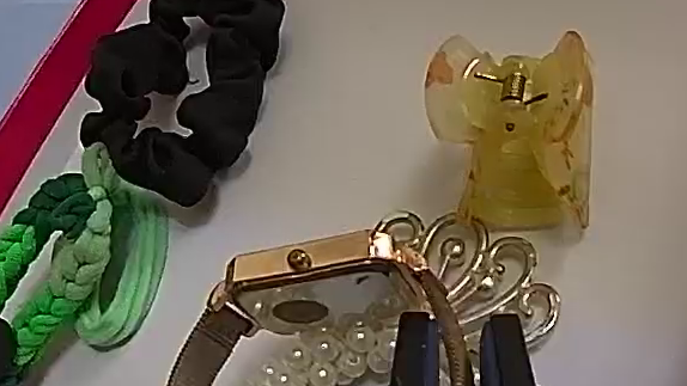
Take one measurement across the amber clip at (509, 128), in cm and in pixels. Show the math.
True span ~ 3.6 cm
Endpoints: (509, 55), (509, 232)
Apparent span = 232 - 55 = 177 px
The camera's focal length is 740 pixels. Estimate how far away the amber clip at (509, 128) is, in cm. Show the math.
Depth = focal length * true span / apparent span = 740 * 3.6 / 177 = 15.1 cm
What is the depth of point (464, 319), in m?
0.142
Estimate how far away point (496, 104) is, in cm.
14.2
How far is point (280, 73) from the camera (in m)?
0.204
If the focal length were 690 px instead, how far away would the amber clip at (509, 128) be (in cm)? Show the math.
Depth = focal length * true span / apparent span = 690 * 3.6 / 177 = 14.0 cm
